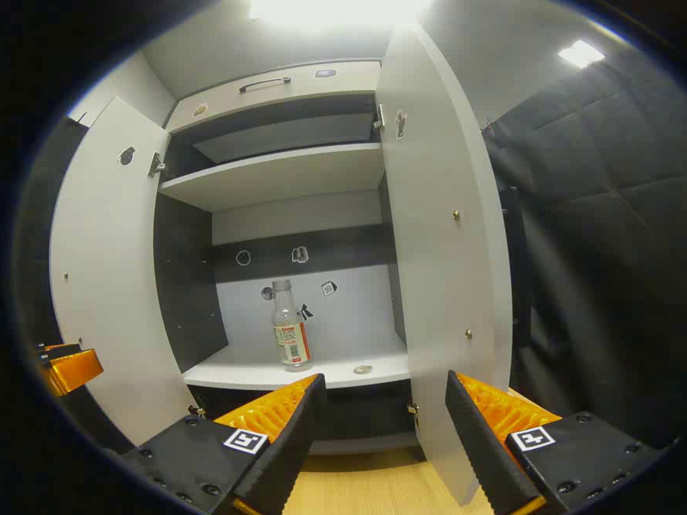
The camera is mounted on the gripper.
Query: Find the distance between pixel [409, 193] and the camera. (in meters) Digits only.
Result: 0.285
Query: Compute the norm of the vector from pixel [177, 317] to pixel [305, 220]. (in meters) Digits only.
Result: 0.436
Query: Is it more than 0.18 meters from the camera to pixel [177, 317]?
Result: yes
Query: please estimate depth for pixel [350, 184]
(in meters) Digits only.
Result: 0.612
